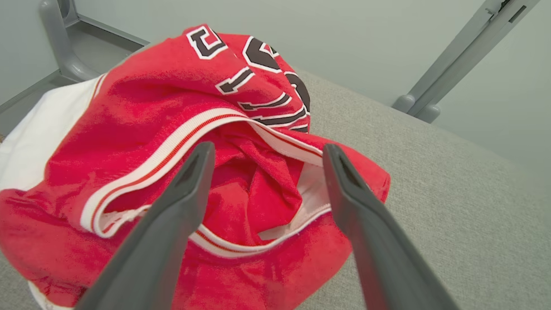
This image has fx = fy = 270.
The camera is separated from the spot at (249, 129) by 18.3 cm.
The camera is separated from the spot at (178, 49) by 15.2 cm.
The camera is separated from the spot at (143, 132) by 15.7 cm.
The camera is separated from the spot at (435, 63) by 59.3 cm.
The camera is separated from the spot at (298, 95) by 22.6 cm.
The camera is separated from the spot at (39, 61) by 53.3 cm.
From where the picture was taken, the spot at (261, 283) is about 15.9 cm away.
